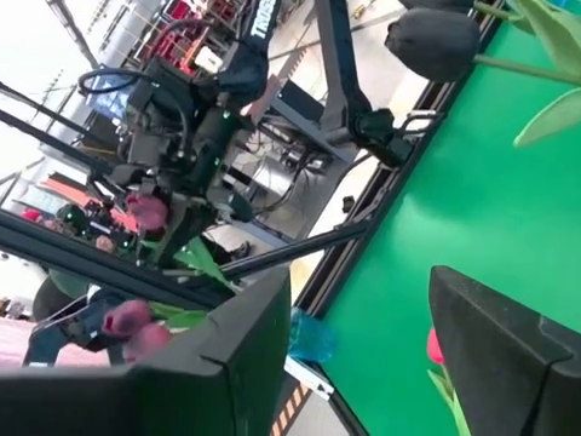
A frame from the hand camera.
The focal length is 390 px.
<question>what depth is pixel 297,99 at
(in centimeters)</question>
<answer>212.6 cm</answer>
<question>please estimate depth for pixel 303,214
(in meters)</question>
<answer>2.344 m</answer>
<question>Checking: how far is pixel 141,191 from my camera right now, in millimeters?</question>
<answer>478 mm</answer>
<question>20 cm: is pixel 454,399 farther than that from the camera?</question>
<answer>Yes</answer>
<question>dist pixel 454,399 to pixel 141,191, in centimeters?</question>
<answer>41.0 cm</answer>
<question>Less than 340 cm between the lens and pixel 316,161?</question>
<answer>Yes</answer>
